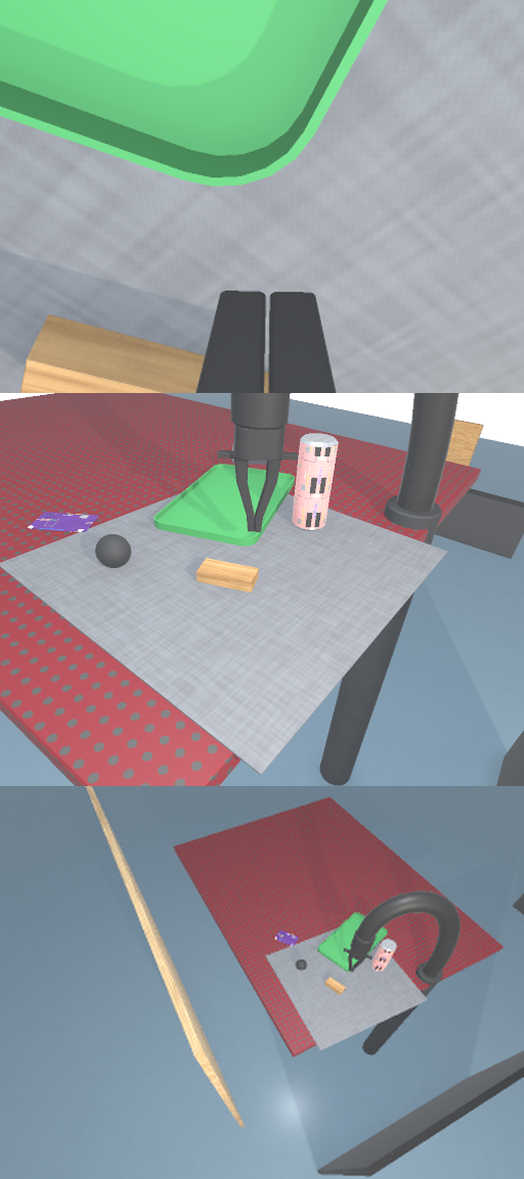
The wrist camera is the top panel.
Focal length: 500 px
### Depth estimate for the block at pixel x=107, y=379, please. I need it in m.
0.141 m

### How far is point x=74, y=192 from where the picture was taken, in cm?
12.4 cm

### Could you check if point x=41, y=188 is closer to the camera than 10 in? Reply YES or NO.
YES

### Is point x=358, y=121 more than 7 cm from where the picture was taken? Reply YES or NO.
YES

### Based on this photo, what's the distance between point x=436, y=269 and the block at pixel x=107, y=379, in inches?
3.7 in

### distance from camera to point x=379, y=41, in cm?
9.9 cm

